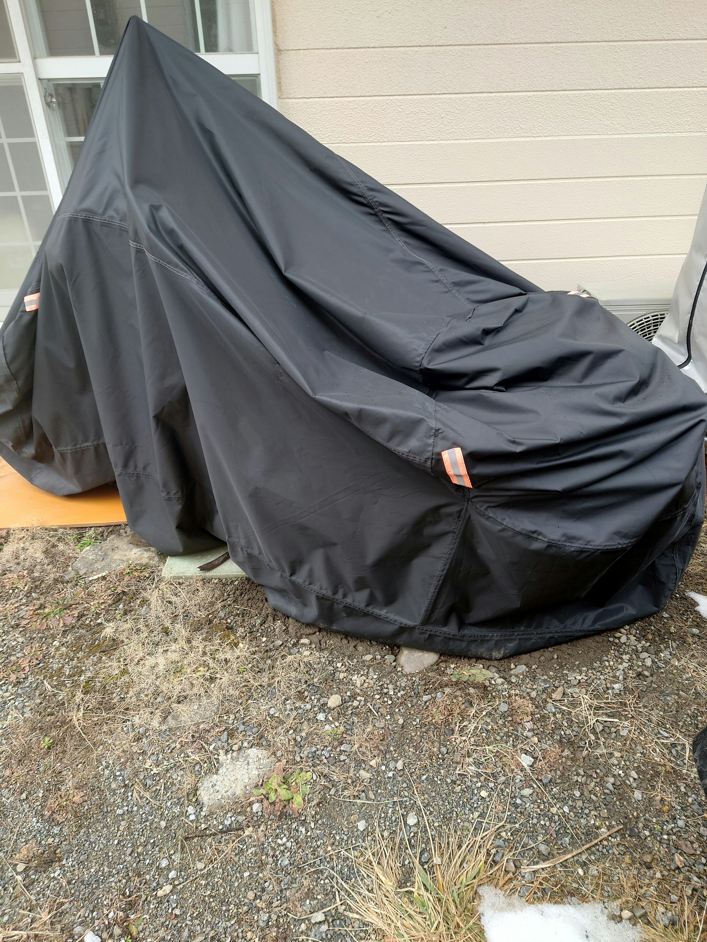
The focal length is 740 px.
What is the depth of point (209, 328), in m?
1.50
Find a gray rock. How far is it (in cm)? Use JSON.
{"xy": [115, 555], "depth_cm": 191.0}
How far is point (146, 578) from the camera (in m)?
1.83
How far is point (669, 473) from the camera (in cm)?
139.5
